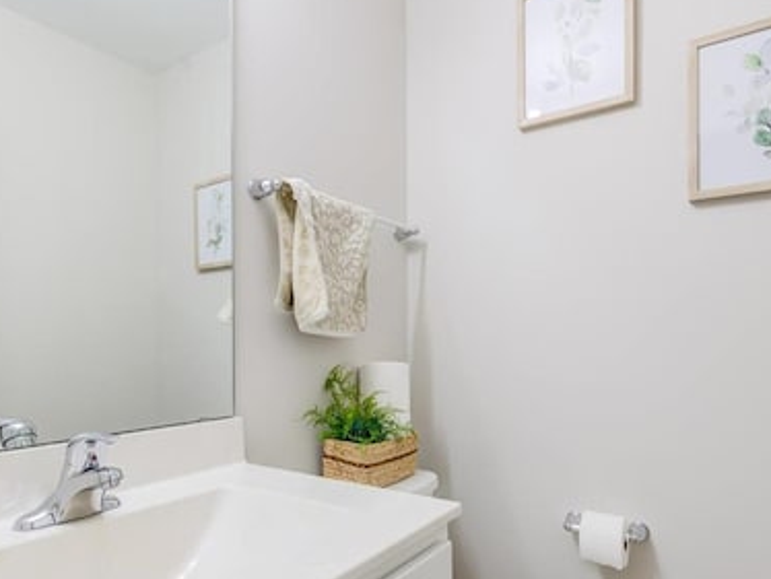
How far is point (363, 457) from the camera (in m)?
1.263
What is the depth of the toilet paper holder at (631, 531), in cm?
127.0
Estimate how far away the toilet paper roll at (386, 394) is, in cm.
138.2
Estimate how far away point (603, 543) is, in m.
1.251
